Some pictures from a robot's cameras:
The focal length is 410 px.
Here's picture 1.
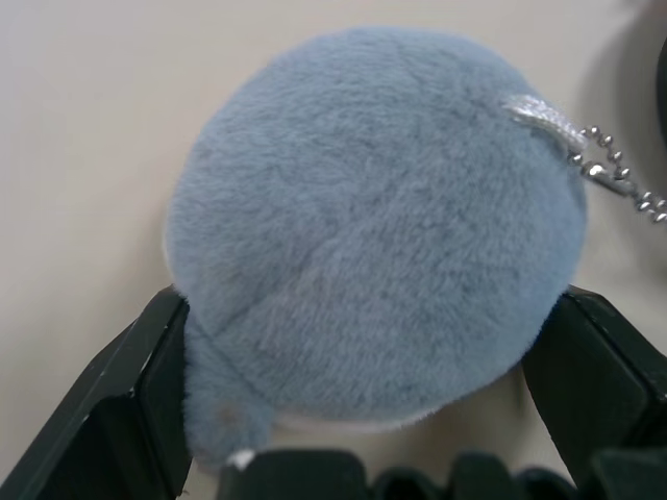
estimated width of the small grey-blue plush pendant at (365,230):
7.6 centimeters
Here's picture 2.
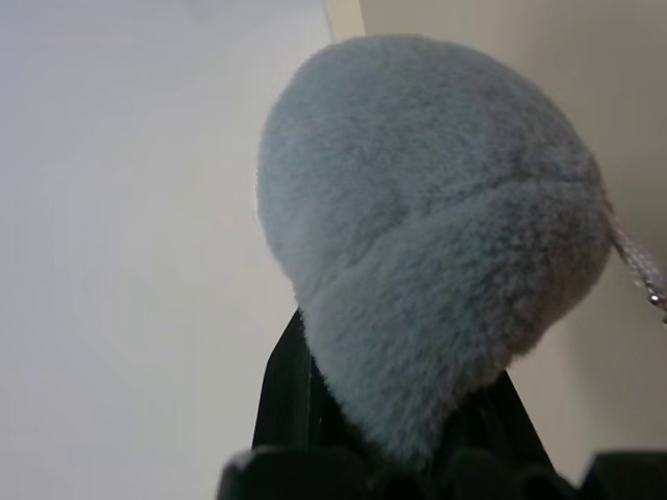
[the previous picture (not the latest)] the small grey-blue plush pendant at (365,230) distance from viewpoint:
6.5 centimeters
